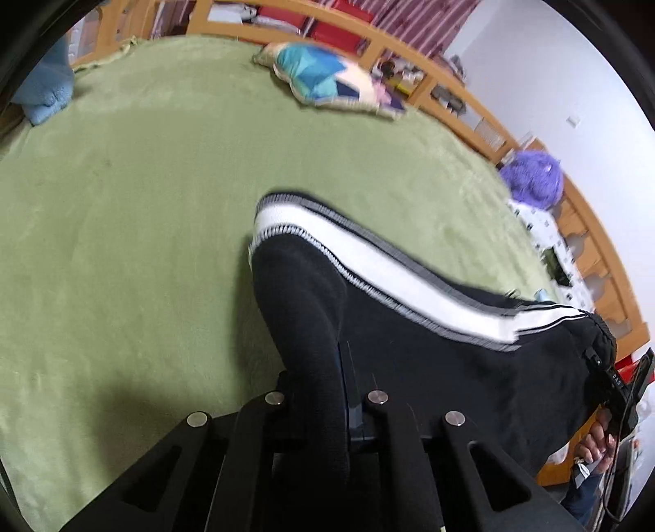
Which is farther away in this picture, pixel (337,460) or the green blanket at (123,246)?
Probably the green blanket at (123,246).

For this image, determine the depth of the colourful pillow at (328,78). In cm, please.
Depth: 38.4 cm.

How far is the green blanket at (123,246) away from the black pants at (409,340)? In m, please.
About 0.238 m.

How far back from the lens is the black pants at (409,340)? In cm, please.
18.4 cm.

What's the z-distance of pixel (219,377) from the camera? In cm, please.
Pixel (219,377) sits about 14.3 cm away.

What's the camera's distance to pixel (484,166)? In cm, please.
I'd say 98.1 cm.

